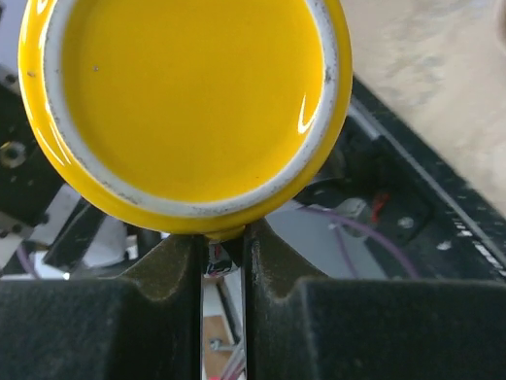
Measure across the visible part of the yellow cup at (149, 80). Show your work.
Real span ≈ 8.3 cm
Edges: (20, 80), (351, 80)
Span in pixels = 351 - 20 = 331 px
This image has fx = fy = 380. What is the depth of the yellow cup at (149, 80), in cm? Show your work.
Distance = focal length × real span / span in pixels = 380 × 8.3 / 331 = 9.5 cm
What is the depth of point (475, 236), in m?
0.397
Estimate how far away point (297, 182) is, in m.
0.104
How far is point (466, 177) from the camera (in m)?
0.408
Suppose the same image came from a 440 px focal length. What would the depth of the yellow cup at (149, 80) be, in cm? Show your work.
Distance = focal length × real span / span in pixels = 440 × 8.3 / 331 = 11.0 cm
